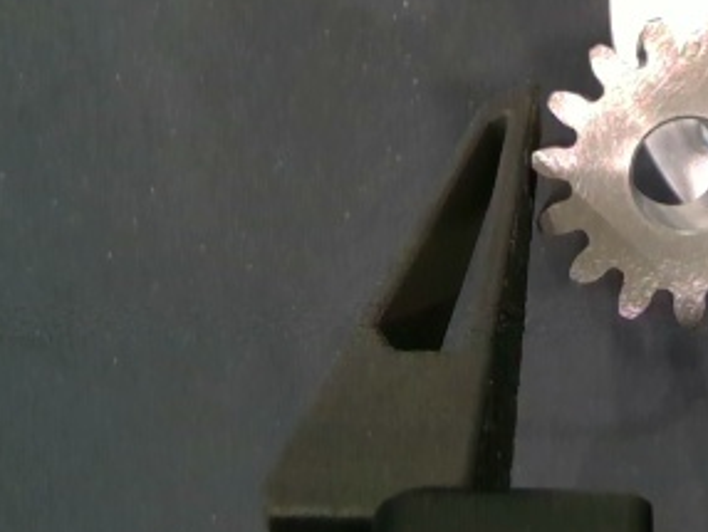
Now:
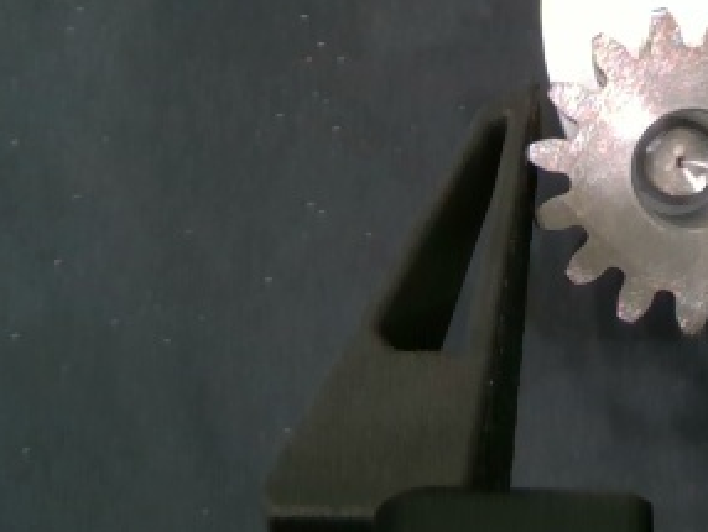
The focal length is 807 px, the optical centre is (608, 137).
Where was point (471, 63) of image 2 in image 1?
[542, 27]
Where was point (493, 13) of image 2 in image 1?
out of view
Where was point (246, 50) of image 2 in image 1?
[337, 5]
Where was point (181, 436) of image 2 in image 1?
[261, 353]
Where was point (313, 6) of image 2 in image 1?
out of view
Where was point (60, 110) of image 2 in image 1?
[162, 50]
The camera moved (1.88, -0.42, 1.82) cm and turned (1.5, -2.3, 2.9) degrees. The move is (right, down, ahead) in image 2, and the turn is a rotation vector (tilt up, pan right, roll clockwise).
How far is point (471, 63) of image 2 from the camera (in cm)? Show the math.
Match in image 1: (542, 27)
Lens distortion: small
With the camera's turn undone = (542, 27) rotated by (-1.5, 2.3, -2.9) degrees = (570, 51)
Shift in x = 570 − 471 = 99 px
Pixels from centre = 570 − 608 = -38 px
Depth = (focal length × move right − pixels from centre × move ahead) / shift = (807 × 1.88 − (-38) × 1.82) / 99 = (1517.16 − (-69.16)) / 99 = 1586.32 / 99 = 16.0 cm
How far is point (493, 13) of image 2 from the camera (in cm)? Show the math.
Match in image 1: out of view, so can't triangulate
Depth ≈ 16.1 cm
